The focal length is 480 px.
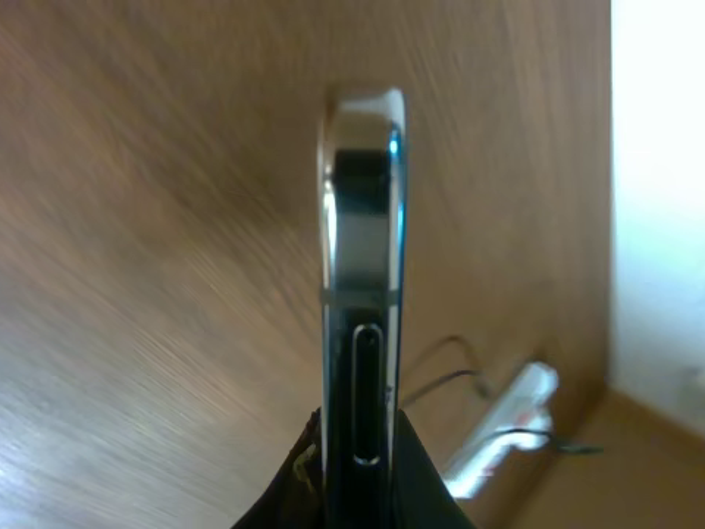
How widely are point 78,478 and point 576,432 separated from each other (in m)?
0.920

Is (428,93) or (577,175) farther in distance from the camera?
(577,175)

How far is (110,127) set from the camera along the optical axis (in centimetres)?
22.4

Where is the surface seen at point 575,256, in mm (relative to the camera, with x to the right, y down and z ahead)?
(288, -11, 604)

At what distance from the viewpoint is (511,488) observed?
800 millimetres

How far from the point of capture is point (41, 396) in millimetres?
252

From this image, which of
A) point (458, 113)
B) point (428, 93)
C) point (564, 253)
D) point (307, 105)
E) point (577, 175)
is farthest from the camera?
point (564, 253)

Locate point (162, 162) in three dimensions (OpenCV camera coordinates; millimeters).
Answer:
(-96, -52, 245)

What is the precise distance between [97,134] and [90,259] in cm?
6.2

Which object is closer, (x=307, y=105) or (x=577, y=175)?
(x=307, y=105)

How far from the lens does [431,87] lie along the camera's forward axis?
13.36 inches

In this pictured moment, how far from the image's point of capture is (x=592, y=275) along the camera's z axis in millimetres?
671

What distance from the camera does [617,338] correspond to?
33.27 inches

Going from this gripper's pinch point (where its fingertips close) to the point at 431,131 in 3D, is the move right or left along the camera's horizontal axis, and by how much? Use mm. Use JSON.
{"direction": "right", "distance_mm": 57}

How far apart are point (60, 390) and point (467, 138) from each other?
12.90 inches

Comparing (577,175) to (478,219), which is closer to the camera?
(478,219)

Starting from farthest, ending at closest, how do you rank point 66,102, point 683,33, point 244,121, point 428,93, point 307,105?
point 683,33
point 428,93
point 307,105
point 244,121
point 66,102

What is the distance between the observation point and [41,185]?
0.710ft

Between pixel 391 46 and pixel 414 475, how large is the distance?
0.293 m

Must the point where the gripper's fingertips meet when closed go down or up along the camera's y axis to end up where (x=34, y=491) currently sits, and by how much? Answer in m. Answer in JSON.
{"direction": "down", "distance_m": 0.093}

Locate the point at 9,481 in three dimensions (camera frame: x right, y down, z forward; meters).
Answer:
(-0.182, 0.115, 0.258)

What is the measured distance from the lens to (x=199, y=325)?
0.967 feet

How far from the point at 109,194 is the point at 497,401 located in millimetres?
540

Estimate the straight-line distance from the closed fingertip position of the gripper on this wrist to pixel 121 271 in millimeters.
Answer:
202

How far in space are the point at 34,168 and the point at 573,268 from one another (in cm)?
59.1

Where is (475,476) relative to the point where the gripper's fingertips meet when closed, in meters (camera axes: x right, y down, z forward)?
(0.157, 0.240, 0.513)

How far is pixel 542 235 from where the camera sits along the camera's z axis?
529 millimetres
